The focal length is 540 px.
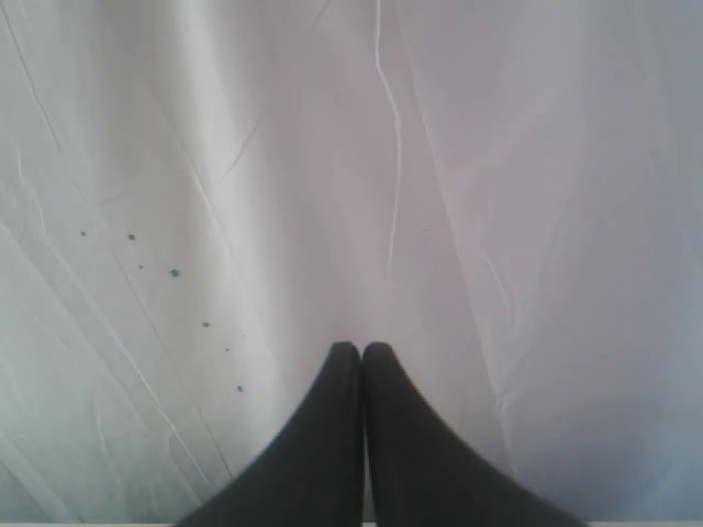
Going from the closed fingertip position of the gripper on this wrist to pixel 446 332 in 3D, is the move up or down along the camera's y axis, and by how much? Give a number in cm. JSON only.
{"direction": "down", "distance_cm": 6.6}

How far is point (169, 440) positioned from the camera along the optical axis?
822 millimetres

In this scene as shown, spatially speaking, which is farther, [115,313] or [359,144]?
[115,313]

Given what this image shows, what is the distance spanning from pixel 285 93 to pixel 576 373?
41.7 cm

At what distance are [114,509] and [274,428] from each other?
17.08 inches

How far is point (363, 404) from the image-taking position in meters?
0.097

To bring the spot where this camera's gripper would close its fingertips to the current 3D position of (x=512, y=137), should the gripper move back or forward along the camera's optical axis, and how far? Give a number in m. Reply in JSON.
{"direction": "forward", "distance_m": 0.354}

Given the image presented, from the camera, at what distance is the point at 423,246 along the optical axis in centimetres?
54.4

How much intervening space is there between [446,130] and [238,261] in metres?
0.279

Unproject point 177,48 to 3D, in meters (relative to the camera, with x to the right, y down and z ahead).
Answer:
(-0.164, -0.182, 0.517)

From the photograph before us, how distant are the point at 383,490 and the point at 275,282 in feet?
1.824

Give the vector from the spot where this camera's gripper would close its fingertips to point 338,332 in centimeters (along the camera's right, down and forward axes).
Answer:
(-1.5, 7.2, 50.4)

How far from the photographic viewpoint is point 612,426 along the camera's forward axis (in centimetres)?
60.6

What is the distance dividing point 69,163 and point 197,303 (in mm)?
213

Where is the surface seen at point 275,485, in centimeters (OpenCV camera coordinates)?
(-0.9, 3.1, 6.9)

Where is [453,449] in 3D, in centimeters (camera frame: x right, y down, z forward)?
(1.4, 2.9, 7.6)

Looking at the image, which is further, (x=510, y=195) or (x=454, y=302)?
(x=454, y=302)

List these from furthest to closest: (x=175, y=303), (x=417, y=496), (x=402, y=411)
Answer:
(x=175, y=303) → (x=402, y=411) → (x=417, y=496)

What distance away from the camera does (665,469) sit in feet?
2.036

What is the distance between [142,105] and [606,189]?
45.2 centimetres

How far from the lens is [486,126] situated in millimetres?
475

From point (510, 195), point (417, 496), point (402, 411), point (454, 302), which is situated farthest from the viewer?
point (454, 302)

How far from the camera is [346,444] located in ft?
0.259

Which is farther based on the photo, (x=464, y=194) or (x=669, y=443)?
(x=669, y=443)

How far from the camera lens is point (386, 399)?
0.091 meters

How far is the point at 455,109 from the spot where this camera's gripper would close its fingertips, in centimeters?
39.3

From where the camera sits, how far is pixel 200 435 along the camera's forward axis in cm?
80.2
